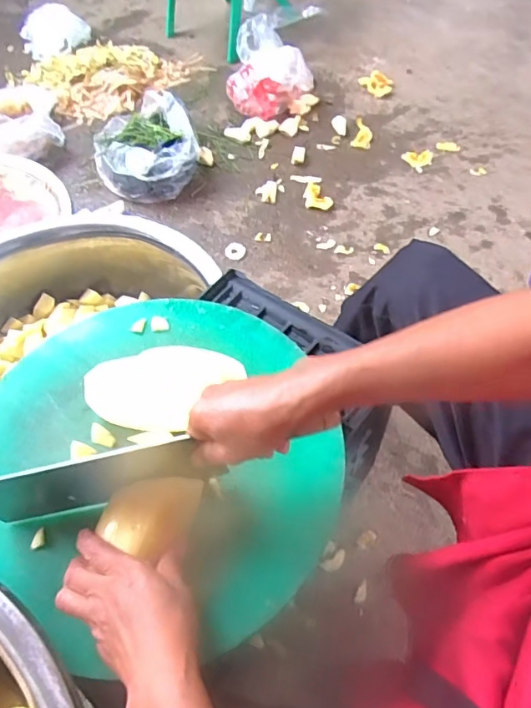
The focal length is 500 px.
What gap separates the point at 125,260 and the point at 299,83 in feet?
2.911

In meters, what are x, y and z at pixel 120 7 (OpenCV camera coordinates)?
(-0.589, -1.407, 2.036)

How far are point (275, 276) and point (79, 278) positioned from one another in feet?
1.409

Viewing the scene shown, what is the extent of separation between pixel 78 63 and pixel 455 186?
1.271 metres

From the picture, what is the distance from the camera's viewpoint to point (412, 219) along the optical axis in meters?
1.236

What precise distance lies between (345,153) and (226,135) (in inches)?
13.77

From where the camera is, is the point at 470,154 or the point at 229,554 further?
the point at 470,154

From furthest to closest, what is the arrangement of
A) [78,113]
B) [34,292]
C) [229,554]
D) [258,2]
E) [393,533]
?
[258,2], [78,113], [34,292], [393,533], [229,554]

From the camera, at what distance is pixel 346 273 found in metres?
1.145

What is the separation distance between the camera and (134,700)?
0.329m

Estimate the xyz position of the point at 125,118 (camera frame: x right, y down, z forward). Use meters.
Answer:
(-0.411, -0.691, 1.471)

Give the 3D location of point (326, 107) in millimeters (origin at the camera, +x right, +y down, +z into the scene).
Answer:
(184, -748, 1518)

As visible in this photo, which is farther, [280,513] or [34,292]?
[34,292]

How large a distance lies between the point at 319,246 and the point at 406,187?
30.8 centimetres

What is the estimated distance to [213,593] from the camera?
451mm

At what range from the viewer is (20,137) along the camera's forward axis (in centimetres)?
137.6

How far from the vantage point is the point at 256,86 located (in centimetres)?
141.9

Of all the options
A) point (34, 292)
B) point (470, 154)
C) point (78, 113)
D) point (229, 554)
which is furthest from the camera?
point (78, 113)

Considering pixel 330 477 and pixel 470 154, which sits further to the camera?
pixel 470 154

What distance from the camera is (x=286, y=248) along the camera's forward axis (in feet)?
3.942

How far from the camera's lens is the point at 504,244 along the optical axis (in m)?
1.170

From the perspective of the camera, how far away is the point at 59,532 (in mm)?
492

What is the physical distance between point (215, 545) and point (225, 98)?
144.2cm
